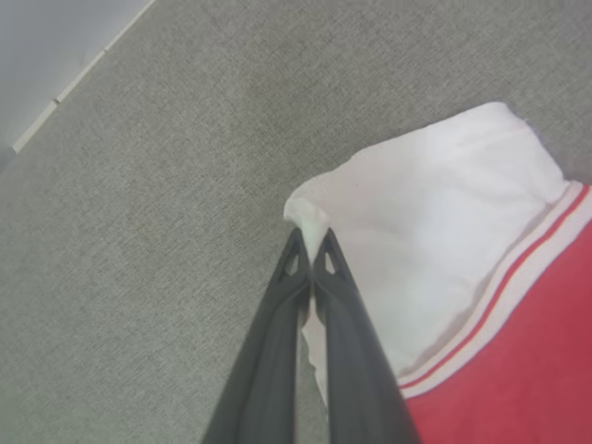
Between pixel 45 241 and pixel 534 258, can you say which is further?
pixel 45 241

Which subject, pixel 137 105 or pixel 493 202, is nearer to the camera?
pixel 493 202

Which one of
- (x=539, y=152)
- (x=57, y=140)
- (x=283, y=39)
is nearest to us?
(x=539, y=152)

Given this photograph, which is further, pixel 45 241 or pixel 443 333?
pixel 45 241

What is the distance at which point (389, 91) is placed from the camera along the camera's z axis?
0.452 ft

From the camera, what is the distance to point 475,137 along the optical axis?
5.15 inches

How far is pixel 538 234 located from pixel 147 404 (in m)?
0.22

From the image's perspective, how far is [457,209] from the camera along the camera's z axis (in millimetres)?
135

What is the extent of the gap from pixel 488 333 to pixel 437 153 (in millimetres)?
92

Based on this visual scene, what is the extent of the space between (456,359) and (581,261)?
77mm

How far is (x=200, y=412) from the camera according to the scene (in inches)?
6.75

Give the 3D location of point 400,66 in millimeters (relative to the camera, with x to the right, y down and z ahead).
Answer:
(50, -74, 136)

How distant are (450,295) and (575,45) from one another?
0.435 ft

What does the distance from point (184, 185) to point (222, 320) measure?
7.3 centimetres

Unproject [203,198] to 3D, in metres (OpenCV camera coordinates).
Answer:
(-0.047, -0.012, 0.160)

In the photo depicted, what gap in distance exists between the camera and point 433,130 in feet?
0.44

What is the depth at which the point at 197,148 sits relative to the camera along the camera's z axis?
0.16m

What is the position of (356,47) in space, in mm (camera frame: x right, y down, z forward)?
(29, -84, 139)

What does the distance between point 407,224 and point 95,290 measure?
17.3cm

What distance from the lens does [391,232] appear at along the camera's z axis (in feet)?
0.48

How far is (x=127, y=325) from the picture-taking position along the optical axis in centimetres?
17.4

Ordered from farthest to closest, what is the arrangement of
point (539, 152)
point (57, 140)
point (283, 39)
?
point (57, 140), point (283, 39), point (539, 152)

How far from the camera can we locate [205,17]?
0.510ft
